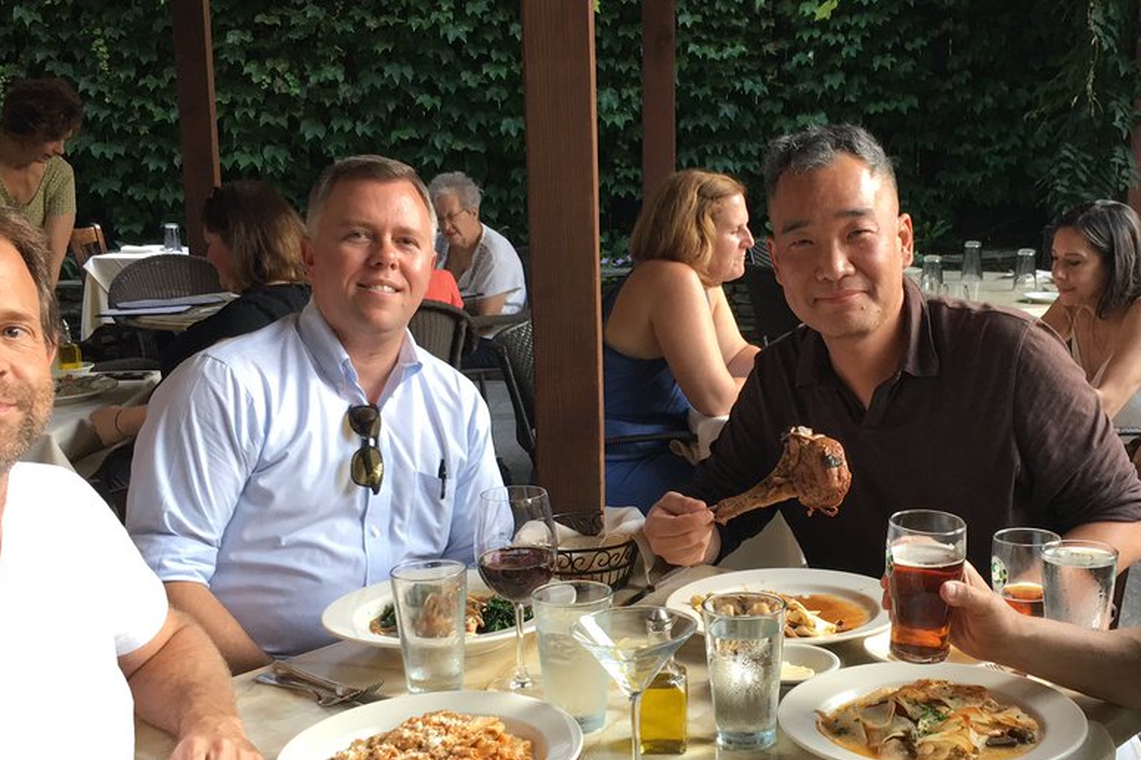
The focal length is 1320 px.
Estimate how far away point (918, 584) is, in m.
1.749
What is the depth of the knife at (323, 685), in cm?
177.9
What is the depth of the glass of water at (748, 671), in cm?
152.9
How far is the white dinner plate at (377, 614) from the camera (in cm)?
193.7
